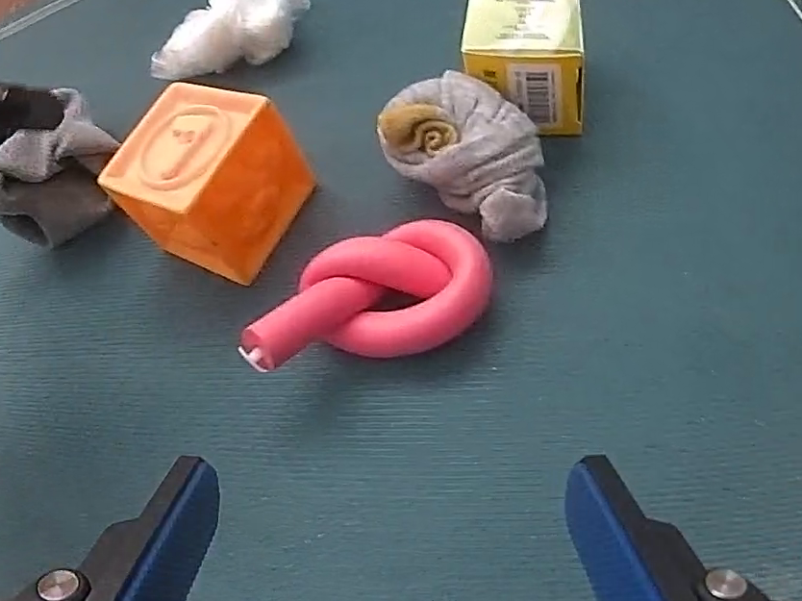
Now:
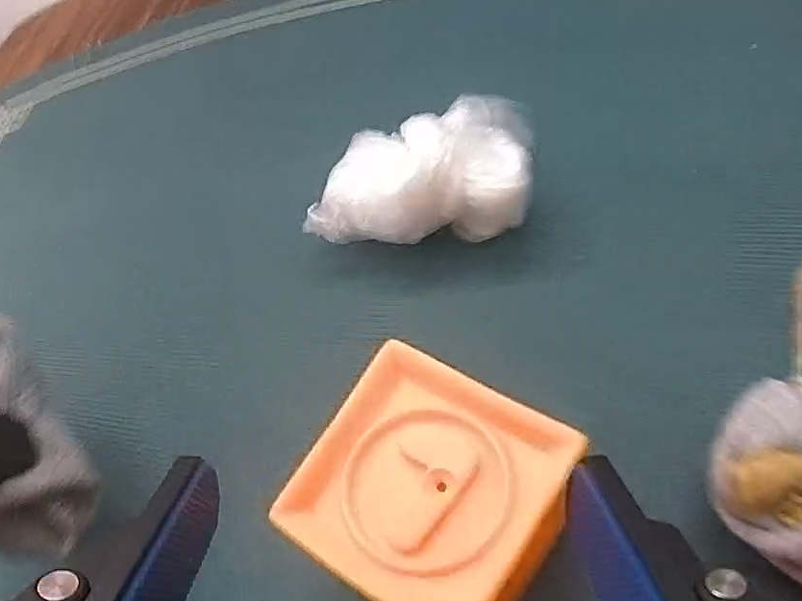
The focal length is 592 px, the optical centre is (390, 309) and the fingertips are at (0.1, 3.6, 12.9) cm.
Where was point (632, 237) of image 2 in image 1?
[367, 47]
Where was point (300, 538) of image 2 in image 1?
[113, 188]
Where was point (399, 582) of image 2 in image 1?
[161, 193]
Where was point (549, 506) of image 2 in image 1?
[245, 136]
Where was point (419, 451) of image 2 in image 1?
[180, 127]
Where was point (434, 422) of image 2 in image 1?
[191, 114]
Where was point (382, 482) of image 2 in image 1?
[160, 148]
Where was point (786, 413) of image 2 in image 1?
[423, 86]
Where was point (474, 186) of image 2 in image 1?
[251, 21]
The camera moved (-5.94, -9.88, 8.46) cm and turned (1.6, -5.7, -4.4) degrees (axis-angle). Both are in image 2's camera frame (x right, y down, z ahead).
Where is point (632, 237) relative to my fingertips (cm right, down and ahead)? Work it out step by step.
In image 1: (367, 47)
Lens distortion: too large to triangulate
Depth by eye ≈ 19.7 cm
Right of the camera ≈ 8.6 cm
Down from the camera ≈ -2.5 cm
Offset = (right, down, depth) - fingertips = (8.6, -2.5, 19.7) - (0.1, 3.6, 12.9) = (8.5, -6.1, 6.8) cm
Is that point where the fingertips would close? no
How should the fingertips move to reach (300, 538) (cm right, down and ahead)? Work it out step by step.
In image 1: (113, 188)
Lens distortion: too large to triangulate
Depth by eye ≈ 12.7 cm
Right of the camera ≈ -2.1 cm
Down from the camera ≈ 5.2 cm
Offset = (right, down, depth) - fingertips = (-2.1, 5.2, 12.7) - (0.1, 3.6, 12.9) = (-2.2, 1.6, -0.2) cm
Is that point where the fingertips would close? maybe
